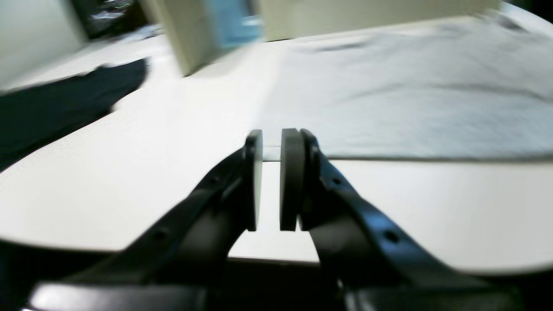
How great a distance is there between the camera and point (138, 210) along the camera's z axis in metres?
0.246

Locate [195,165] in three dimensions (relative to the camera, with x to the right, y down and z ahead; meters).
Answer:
(-0.105, 0.009, 0.289)

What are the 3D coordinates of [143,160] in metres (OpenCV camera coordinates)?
(-0.186, 0.003, 0.315)

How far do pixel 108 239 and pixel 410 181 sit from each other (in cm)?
29.7

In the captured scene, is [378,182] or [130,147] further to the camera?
[130,147]

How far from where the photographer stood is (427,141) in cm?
26.5

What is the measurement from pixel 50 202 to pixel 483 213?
0.462 meters

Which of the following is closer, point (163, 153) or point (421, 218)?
point (421, 218)

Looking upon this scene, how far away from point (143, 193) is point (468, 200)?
0.325 metres

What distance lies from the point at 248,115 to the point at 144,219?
197 mm

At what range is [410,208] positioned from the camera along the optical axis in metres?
0.206

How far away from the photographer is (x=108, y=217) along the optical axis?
0.245 meters

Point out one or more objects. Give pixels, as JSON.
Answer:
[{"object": "dark cloth", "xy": [65, 99]}]

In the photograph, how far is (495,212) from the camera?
0.188 m

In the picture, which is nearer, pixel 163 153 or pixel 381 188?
pixel 381 188

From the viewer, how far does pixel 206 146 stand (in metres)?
0.315

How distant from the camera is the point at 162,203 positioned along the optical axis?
249 millimetres

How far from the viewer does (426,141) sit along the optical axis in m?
0.266
